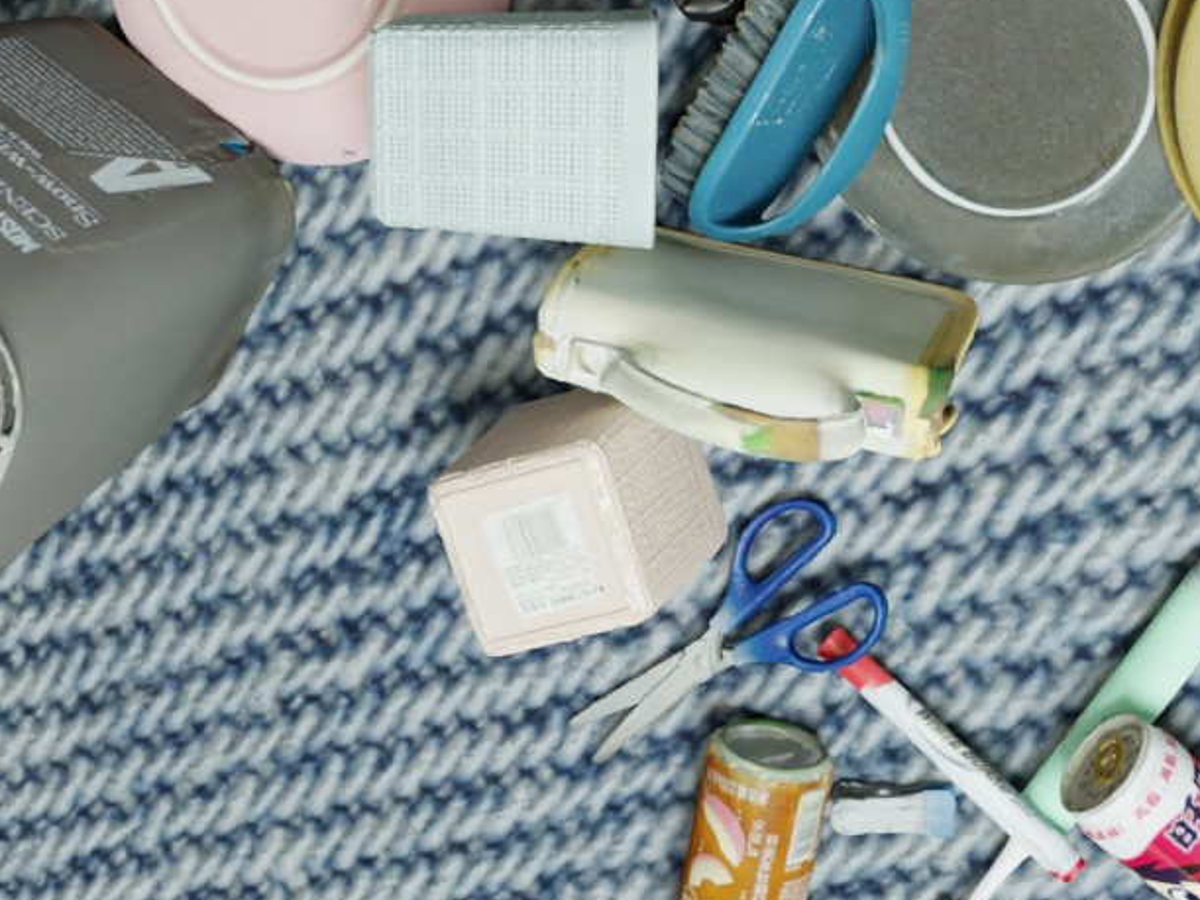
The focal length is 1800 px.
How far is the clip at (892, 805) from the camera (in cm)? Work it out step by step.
Edges: (828, 807), (957, 810)
Physical size ≈ 5.8 cm
Apparent size = √((957 − 828)² + (810 − 807)²) = 129 px
Distance from the camera = focal length × physical size / apparent size = 1800 × 5.8 / 129 = 80.9 cm
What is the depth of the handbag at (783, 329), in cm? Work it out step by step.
Edges: (537, 315), (952, 402)
Physical size ≈ 16.4 cm
Apparent size = √((952 − 537)² + (402 − 315)²) = 424 px
Distance from the camera = focal length × physical size / apparent size = 1800 × 16.4 / 424 = 69.6 cm
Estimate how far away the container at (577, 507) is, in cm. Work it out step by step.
Edges: (448, 559), (709, 470)
Physical size ≈ 11.7 cm
Apparent size = √((709 − 448)² + (559 − 470)²) = 276 px
Distance from the camera = focal length × physical size / apparent size = 1800 × 11.7 / 276 = 76.3 cm
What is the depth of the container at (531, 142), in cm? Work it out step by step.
Edges: (368, 128), (657, 128)
Physical size ≈ 11.7 cm
Apparent size = 657 − 368 = 289 px
Distance from the camera = focal length × physical size / apparent size = 1800 × 11.7 / 289 = 72.9 cm
